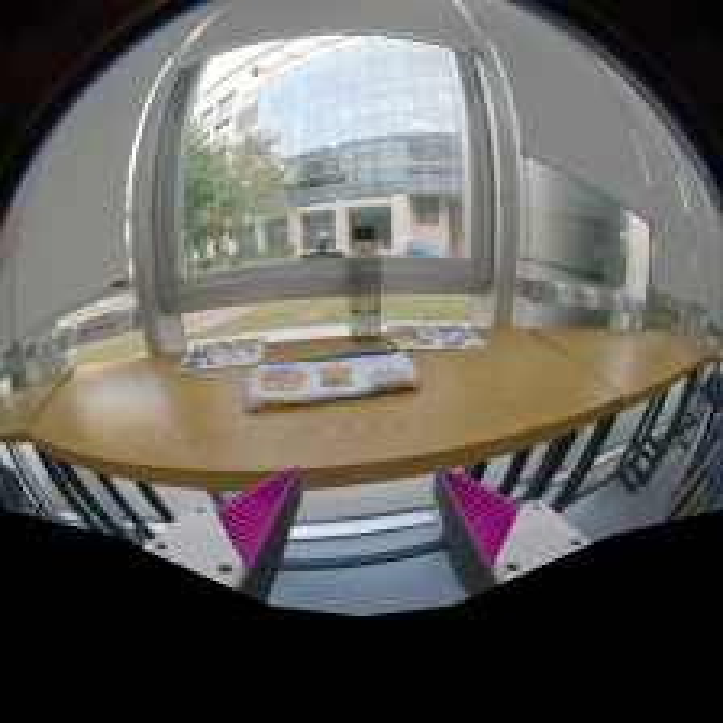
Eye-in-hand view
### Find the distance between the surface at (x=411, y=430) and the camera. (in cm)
29.0 centimetres

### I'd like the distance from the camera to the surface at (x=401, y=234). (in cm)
62.8 centimetres

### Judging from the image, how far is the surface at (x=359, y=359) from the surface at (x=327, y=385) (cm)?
8.4 centimetres

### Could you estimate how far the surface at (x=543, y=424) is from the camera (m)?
0.279 metres

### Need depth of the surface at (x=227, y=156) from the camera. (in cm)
48.8 centimetres

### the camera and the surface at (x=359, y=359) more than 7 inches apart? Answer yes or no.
yes

